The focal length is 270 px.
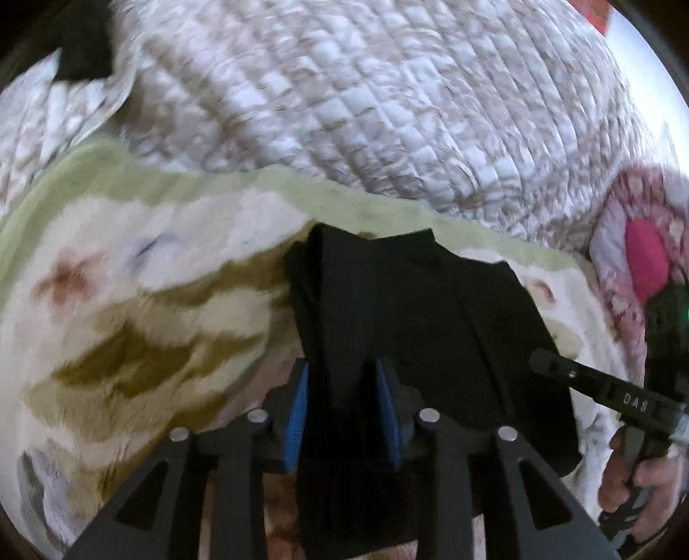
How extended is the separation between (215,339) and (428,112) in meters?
0.32

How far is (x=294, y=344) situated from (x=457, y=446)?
0.391ft

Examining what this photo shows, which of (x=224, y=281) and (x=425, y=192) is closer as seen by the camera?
(x=224, y=281)

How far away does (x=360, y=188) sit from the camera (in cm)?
30.5

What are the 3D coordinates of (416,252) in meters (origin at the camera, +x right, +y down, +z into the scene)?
(0.062, -0.036, 0.211)

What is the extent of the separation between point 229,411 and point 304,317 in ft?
0.22

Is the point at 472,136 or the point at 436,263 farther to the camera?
the point at 472,136

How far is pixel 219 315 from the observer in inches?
5.59

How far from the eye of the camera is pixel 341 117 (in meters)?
0.24

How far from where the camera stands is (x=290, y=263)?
6.95 inches

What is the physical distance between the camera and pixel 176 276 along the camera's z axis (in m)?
0.14

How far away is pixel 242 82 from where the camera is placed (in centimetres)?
19.5

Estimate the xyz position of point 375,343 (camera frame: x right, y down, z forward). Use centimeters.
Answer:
(2.0, 2.7, 14.8)

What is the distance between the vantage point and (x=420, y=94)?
0.773 ft

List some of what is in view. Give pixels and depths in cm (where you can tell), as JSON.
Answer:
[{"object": "quilted bedspread", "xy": [345, 99], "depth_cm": 22.9}, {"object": "floral blanket", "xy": [142, 302], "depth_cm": 11.8}, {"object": "pink floral quilt", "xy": [646, 241]}, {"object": "black pants", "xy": [414, 328], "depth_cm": 16.3}]

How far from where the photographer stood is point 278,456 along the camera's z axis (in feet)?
0.21

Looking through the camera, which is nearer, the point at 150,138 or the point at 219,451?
the point at 219,451

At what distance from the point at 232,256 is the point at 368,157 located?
0.669 ft
